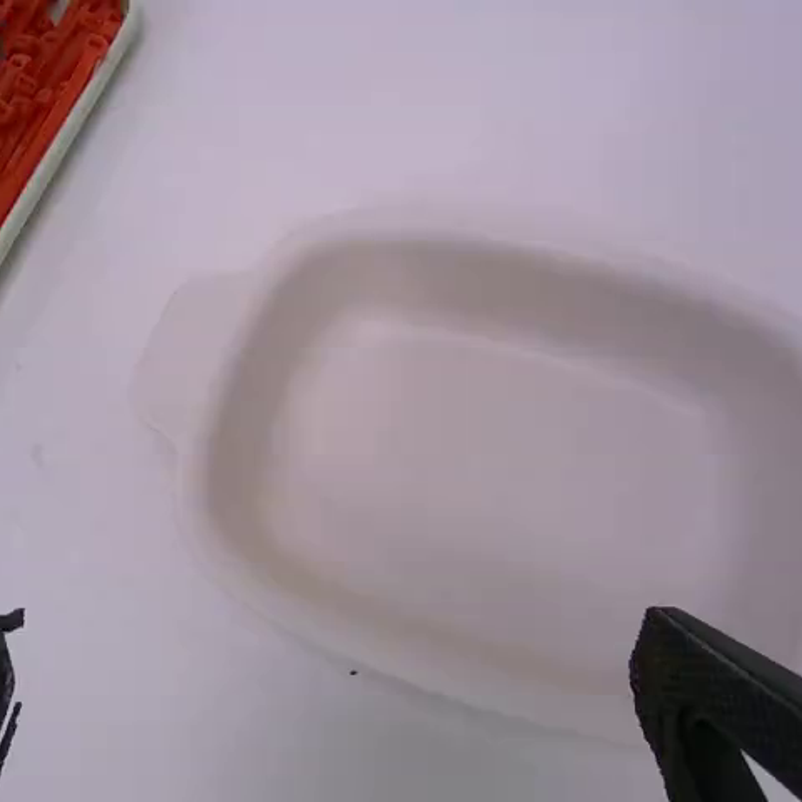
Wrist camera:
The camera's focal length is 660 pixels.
(1) does the gripper's pointing line pass within 3 centimetres of the white dish at (463,446)
Yes or no?
Solution: No.
(2) Measured only along the gripper's pointing direction, how far away from the fingertips is the white dish at (463,446) (centimeters)?
Solution: About 13.5 centimetres.
